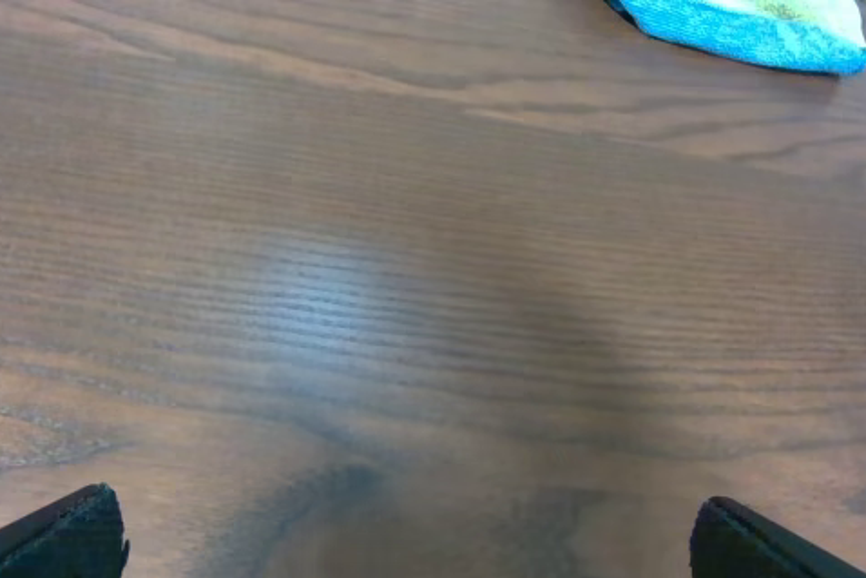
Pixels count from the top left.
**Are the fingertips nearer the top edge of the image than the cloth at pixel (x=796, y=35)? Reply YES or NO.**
NO.

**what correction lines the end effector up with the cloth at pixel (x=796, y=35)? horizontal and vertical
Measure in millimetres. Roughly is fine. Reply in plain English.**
I'd say 230 mm to the right and 83 mm up.

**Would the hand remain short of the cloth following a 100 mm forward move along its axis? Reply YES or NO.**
YES

